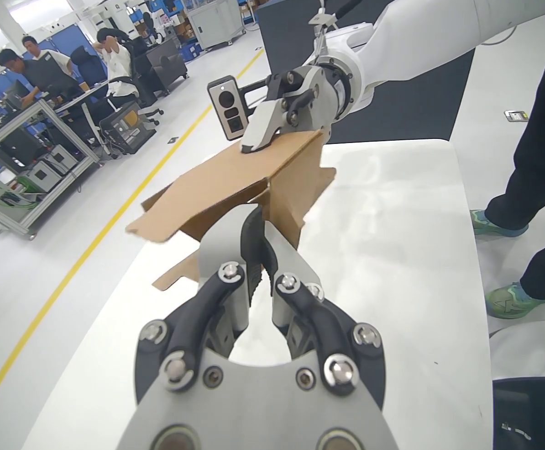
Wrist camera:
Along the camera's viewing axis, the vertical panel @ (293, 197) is 6.1 inches out.
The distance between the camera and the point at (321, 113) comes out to 8.3 inches.
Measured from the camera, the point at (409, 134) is 37.8 inches away.
